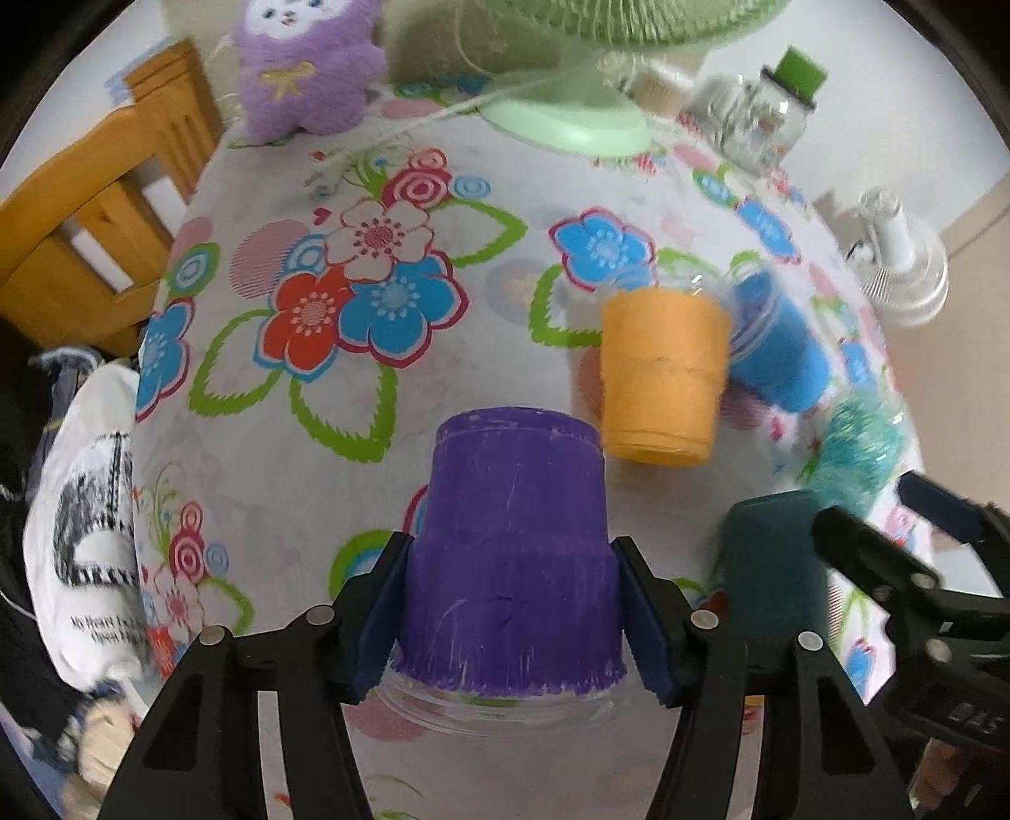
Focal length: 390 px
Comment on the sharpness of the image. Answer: Somewhat soft and grainy
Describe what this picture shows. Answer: A black gripper holds an upside-down purple cup over a table with a flowery cover, with other coloured cups, a plush toy and a green fan base nearby.
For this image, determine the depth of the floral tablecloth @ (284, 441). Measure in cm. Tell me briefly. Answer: 17.2 cm or so.
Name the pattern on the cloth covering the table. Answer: Colourful flowers, leaves and circles
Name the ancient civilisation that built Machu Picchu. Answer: The Inca
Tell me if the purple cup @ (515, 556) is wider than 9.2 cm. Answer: nope
